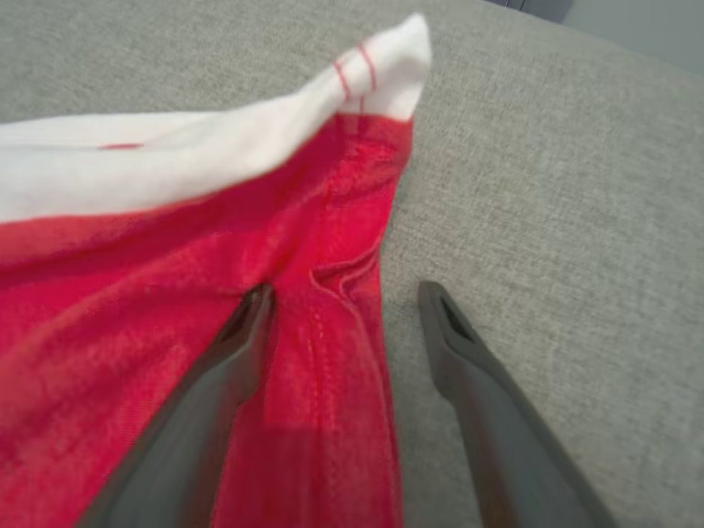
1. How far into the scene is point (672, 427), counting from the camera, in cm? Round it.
8 centimeters
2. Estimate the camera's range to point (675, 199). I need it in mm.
100 millimeters
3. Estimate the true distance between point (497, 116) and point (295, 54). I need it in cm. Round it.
6 centimeters
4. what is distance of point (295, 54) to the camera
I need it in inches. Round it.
4 inches
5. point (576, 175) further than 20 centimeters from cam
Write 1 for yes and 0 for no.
0
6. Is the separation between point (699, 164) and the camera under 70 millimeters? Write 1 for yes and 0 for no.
0
